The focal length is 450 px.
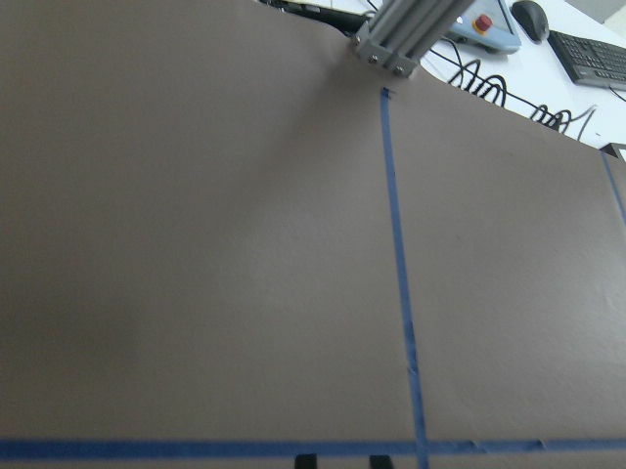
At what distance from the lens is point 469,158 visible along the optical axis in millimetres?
494

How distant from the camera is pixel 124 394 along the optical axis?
0.807ft

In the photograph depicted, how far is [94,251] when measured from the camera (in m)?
0.270

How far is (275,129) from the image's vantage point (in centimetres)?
37.9

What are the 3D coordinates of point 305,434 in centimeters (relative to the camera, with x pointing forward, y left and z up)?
(28.4, 0.5, -12.3)

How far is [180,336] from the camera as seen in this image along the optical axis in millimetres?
272

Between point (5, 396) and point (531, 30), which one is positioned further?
point (531, 30)

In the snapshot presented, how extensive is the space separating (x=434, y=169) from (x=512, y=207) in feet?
0.349

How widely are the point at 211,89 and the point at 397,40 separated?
0.662 ft

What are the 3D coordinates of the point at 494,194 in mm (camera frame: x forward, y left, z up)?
(489, -194, 46)

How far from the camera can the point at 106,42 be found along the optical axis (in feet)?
1.100

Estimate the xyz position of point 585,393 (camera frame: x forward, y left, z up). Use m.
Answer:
(0.427, -0.256, -0.147)

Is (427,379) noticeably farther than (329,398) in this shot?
Yes

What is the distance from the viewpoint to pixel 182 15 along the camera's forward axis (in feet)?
1.259

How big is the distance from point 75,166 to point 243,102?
14.4 cm

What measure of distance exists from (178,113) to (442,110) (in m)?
0.302

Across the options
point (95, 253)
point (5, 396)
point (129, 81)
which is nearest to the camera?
point (5, 396)

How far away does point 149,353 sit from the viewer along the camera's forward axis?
260mm

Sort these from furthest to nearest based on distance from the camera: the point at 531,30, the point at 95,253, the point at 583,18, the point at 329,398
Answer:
1. the point at 583,18
2. the point at 531,30
3. the point at 329,398
4. the point at 95,253

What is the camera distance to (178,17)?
0.380m

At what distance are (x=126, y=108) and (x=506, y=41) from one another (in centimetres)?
74.9

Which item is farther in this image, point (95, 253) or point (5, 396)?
point (95, 253)

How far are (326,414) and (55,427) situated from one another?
155mm
